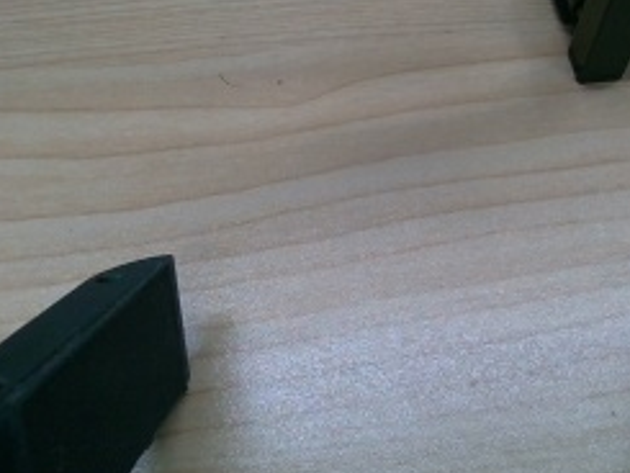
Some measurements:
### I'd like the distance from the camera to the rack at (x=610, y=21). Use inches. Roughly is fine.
3 in

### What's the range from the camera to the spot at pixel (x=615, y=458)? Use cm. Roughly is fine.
7 cm

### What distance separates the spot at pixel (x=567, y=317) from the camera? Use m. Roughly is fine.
0.08 m

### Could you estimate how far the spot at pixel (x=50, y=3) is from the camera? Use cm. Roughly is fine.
12 cm

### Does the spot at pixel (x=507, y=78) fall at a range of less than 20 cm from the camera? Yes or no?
Yes

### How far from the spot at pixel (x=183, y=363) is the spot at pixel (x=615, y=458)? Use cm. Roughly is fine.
6 cm

